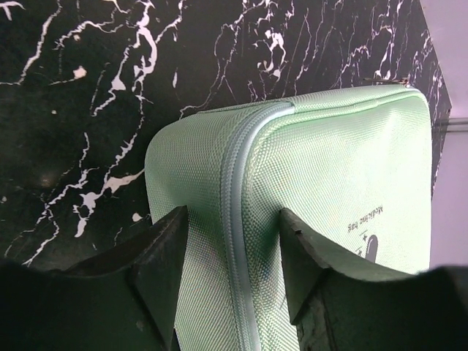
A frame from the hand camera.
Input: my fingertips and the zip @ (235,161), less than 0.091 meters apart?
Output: Yes
